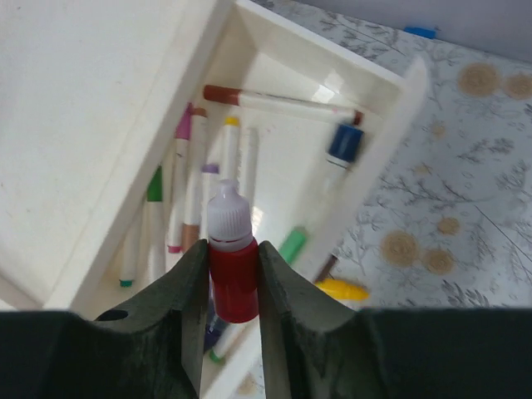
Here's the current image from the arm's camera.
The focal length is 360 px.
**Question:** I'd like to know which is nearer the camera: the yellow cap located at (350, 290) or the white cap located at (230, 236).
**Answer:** It looks like the white cap is nearer.

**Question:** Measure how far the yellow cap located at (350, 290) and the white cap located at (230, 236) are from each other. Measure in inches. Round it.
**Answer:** Around 12 in.

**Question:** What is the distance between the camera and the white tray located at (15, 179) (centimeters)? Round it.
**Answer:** It's 25 cm away.

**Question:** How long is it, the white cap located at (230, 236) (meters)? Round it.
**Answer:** Around 0.03 m long.

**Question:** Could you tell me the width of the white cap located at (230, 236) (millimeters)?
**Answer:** Looks like 15 mm.

